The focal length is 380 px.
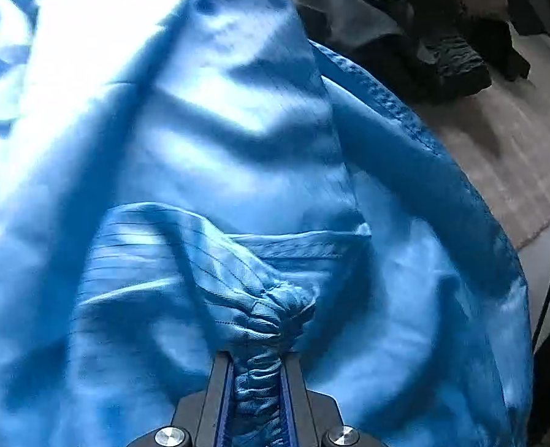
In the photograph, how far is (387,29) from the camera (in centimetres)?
27.7

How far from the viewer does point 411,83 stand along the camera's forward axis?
312 mm

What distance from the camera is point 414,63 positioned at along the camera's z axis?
0.29 metres

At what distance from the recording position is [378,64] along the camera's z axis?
30.5 cm

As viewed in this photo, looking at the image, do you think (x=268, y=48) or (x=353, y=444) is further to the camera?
(x=268, y=48)

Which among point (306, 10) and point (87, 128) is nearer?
point (87, 128)

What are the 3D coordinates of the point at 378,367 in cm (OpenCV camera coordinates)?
(4.4, 5.9, 14.6)

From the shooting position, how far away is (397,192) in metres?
0.20

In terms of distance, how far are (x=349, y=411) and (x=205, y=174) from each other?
4.55 inches

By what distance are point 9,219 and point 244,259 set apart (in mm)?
106

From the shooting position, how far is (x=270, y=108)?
17.8 cm

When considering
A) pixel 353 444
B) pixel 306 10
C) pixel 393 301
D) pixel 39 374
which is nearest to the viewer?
pixel 353 444

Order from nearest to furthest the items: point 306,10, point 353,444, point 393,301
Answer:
point 353,444 → point 393,301 → point 306,10

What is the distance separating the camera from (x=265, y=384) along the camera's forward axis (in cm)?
11.0

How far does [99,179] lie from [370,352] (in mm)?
140

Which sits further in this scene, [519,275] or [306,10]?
[306,10]

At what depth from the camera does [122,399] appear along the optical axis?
0.362ft

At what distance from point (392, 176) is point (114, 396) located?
6.70 inches

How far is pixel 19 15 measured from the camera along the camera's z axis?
0.692ft

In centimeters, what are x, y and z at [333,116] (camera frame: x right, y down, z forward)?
(3.2, -5.9, 19.8)

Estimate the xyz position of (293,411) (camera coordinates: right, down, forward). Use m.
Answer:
(0.005, 0.046, 0.084)

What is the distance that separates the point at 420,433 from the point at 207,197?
5.42 inches

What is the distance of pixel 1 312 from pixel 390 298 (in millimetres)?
170
